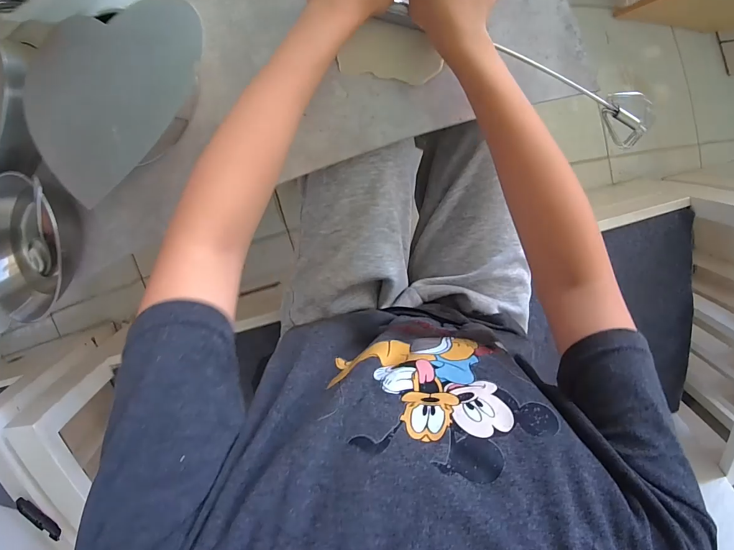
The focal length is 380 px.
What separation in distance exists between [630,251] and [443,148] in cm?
40.9

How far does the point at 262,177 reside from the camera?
0.787 feet

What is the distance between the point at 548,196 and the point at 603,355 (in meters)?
0.111

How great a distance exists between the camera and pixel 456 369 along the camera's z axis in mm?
257

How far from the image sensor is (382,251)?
381mm

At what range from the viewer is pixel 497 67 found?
248 mm

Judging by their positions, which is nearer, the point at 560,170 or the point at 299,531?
the point at 299,531

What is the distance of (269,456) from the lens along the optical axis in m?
0.177

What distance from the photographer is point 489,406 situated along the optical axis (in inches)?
8.39

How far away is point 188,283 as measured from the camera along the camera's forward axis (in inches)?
7.92

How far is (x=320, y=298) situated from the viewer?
400 mm

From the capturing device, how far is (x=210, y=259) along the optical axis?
0.687 feet

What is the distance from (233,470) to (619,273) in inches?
25.65

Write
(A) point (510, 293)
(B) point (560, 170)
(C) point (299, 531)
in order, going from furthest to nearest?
(A) point (510, 293) > (B) point (560, 170) > (C) point (299, 531)

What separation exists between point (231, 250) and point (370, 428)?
134 mm

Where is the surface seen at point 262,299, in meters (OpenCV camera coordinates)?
(-0.210, 0.048, 0.753)

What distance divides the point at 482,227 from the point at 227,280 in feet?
1.020

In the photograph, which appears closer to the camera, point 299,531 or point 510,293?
point 299,531

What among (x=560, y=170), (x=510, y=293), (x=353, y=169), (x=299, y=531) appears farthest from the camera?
(x=510, y=293)

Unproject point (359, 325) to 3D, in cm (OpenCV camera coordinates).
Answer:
(-0.7, 4.8, 36.7)

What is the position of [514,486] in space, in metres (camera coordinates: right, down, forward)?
(0.076, 0.106, 0.161)

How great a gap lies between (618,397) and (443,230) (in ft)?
0.993
